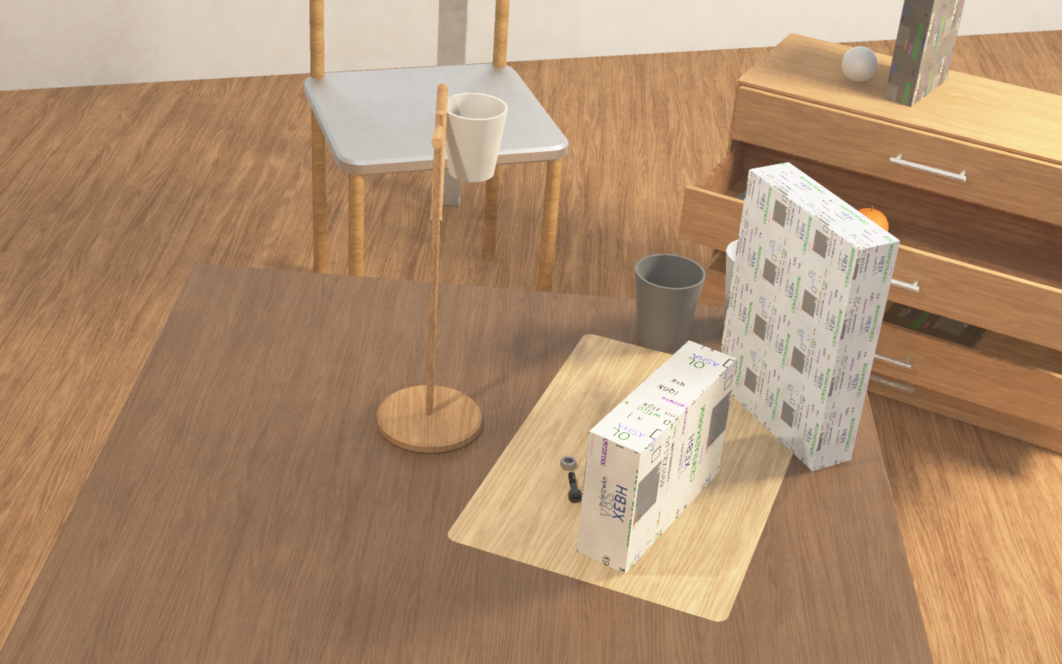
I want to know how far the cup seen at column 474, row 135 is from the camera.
1.68 meters.

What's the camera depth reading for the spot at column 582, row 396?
1.78 meters.

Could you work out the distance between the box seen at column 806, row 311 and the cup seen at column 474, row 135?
0.42 meters.

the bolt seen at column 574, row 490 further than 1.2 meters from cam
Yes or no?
Yes.

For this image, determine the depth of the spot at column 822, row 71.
2.85 meters.

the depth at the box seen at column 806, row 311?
1.63 meters.

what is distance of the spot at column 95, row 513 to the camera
1.54 meters.

